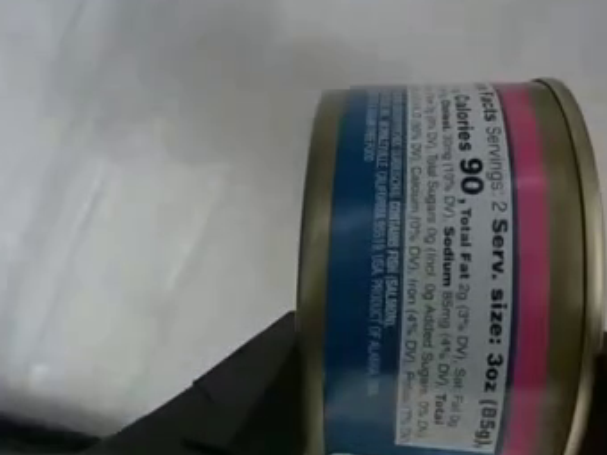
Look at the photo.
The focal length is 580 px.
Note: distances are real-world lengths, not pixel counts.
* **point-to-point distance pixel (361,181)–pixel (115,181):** 0.13 m
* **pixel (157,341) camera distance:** 0.21 m
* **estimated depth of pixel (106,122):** 0.19 m
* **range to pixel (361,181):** 0.08 m
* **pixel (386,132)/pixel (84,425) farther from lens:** pixel (84,425)
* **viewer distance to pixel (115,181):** 0.19 m
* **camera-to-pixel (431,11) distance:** 0.19 m
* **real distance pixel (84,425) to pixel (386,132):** 0.18 m
